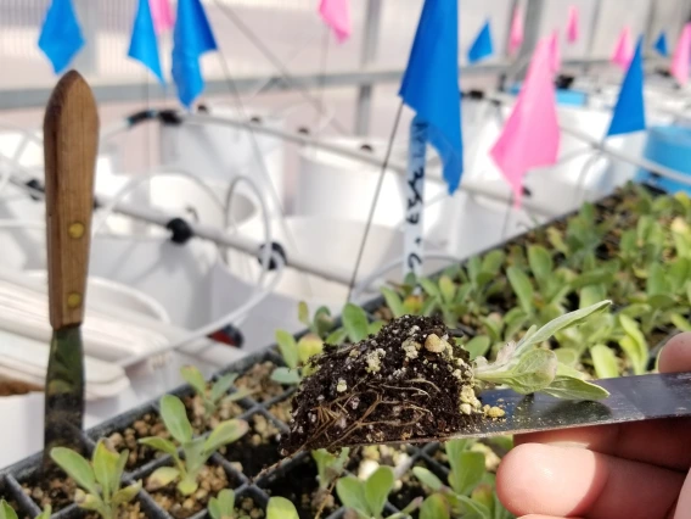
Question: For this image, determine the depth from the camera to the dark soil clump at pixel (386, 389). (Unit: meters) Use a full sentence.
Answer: From where the picture was taken, the dark soil clump at pixel (386, 389) is about 0.259 meters away.

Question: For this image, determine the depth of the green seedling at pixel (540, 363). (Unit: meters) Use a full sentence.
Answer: From where the picture was taken, the green seedling at pixel (540, 363) is about 0.255 meters away.

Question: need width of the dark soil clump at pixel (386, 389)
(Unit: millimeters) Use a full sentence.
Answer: The dark soil clump at pixel (386, 389) measures 29 millimeters across.

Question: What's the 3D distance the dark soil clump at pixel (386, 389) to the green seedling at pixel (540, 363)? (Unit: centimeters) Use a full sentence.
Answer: The distance separating the dark soil clump at pixel (386, 389) and the green seedling at pixel (540, 363) is roughly 4.2 centimeters.

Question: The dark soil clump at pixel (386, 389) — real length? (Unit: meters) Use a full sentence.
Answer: Based on the photo, the length of the dark soil clump at pixel (386, 389) is estimated at 0.051 meters.

